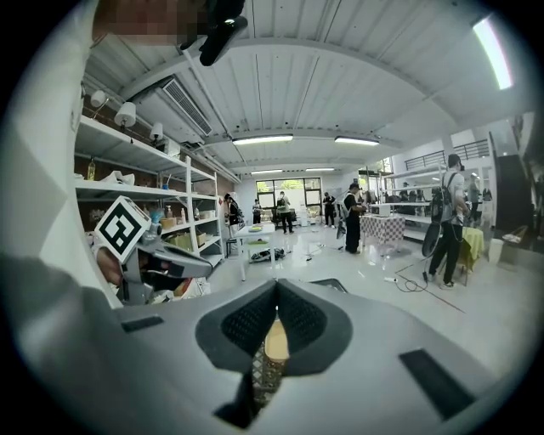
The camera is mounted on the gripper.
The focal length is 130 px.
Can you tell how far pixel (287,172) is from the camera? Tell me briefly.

Maybe 4.80 m.

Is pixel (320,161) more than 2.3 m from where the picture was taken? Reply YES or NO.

YES

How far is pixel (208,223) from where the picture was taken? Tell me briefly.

Looks like 2.66 m.

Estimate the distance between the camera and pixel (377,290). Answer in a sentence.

It's 1.27 m away.

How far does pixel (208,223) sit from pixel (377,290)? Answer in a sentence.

They're about 3.25 m apart.

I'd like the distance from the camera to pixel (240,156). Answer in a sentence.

Its depth is about 4.00 m.

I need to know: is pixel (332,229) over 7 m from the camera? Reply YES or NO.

NO

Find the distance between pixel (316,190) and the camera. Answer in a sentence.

The camera is 4.94 m from pixel (316,190).

